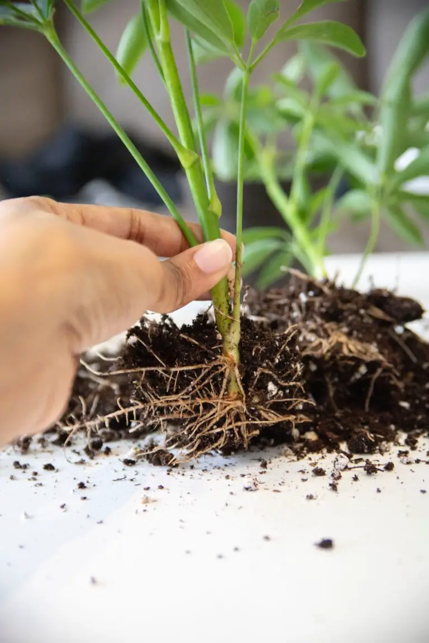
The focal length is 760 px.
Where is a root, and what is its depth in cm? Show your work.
Position in the image: (206, 390)
Opposite edges: (84, 413), (302, 390)
Apparent size = √((302 − 84)² + (413 − 390)²) = 219 px
True size ≈ 8.4 cm
Distance from the camera = focal length × true size / apparent size = 760 × 8.4 / 219 = 29.2 cm
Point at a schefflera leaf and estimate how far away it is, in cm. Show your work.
Position in the image: (132, 45)
Opposite edges: (122, 83), (140, 13)
Apparent size = √((140 − 122)² + (83 − 13)²) = 72 px
True size ≈ 3.0 cm
Distance from the camera = focal length × true size / apparent size = 760 × 3.0 / 72 = 31.7 cm
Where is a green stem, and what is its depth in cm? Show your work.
Position in the image: (238, 232)
Opposite edges: (233, 394), (253, 42)
Apparent size = √((253 − 233)² + (394 − 42)²) = 353 px
True size ≈ 13.3 cm
Distance from the camera = focal length × true size / apparent size = 760 × 13.3 / 353 = 28.6 cm
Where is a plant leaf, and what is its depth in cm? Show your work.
Position in the image: (325, 35)
Opposite edges: (280, 29), (361, 41)
Apparent size = √((361 − 280)² + (41 − 29)²) = 82 px
True size ≈ 3.0 cm
Distance from the camera = focal length × true size / apparent size = 760 × 3.0 / 82 = 27.8 cm
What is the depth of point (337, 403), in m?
0.335
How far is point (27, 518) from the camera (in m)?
0.261
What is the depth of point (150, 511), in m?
0.262
